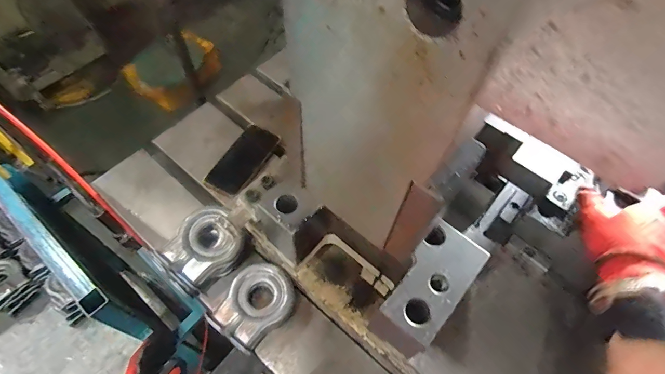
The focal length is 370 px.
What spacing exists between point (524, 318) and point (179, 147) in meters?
0.656

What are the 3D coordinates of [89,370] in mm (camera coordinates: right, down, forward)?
(-581, 438, 895)

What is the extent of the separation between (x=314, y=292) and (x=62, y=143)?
209.3 centimetres

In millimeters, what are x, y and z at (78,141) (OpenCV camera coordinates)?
(-1417, -257, 2088)

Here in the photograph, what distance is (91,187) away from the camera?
67.9cm

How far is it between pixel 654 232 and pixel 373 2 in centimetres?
36.0

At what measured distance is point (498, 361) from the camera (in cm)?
45.2

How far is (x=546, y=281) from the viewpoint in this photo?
1.636ft

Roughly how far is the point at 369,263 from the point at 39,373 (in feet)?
2.810

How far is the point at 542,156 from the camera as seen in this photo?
46.9cm

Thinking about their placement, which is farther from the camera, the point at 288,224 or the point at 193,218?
the point at 193,218

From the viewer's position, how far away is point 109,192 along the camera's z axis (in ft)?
2.197

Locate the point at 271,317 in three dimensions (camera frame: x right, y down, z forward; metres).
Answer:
(-0.089, 0.190, 0.545)

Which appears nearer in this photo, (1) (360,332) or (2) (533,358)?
(2) (533,358)

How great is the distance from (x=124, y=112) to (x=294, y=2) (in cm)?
239.6

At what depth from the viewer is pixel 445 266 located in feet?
1.326

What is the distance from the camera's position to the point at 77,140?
2.083m

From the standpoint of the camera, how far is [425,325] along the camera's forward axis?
0.374m

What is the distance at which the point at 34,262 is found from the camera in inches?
37.40

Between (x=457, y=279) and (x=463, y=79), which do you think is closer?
(x=463, y=79)

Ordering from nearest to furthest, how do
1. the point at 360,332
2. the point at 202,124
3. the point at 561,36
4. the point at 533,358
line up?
the point at 561,36 < the point at 533,358 < the point at 360,332 < the point at 202,124

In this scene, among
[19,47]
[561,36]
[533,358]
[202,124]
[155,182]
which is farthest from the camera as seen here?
[19,47]

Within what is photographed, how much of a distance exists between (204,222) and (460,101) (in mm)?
515
